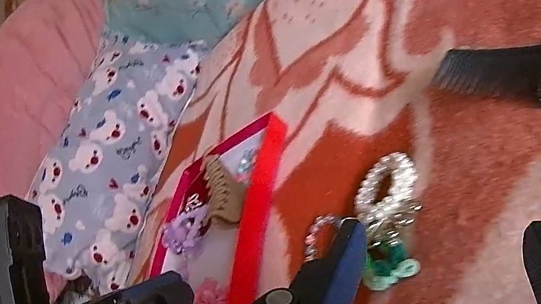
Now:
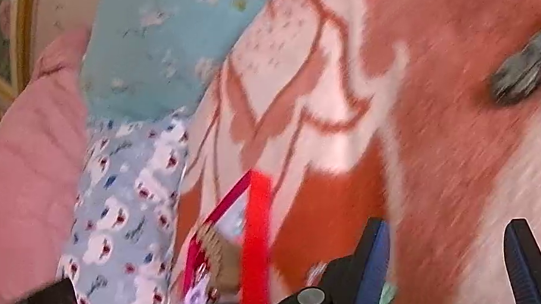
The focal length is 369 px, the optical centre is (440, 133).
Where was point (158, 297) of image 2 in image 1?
[134, 219]
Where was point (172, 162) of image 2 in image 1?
[180, 91]
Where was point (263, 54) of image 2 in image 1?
[302, 8]
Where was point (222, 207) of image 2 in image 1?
[229, 143]
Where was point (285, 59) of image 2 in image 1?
[323, 18]
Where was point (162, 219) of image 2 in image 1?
[156, 143]
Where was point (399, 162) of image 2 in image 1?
[430, 137]
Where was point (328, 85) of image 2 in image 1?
[365, 52]
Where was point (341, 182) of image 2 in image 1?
[363, 144]
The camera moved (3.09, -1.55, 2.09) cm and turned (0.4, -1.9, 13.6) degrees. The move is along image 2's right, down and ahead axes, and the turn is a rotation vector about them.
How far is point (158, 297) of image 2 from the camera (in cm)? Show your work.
In image 1: (134, 219)
Lens distortion: too large to triangulate
Depth: about 45.7 cm
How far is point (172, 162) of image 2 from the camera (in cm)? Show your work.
In image 1: (180, 91)
Lens distortion: too large to triangulate
Depth: about 59.6 cm
